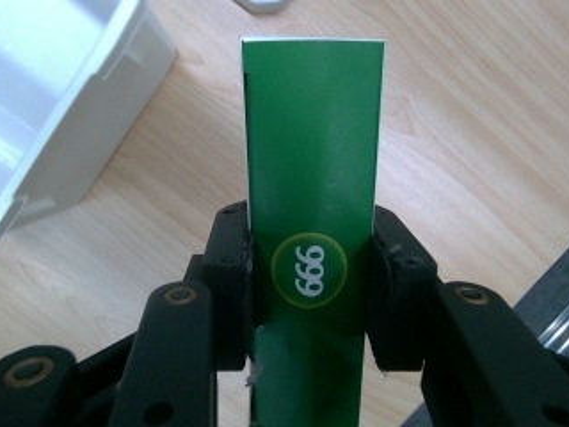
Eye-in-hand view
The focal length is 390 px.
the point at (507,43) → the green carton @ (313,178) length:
303 mm
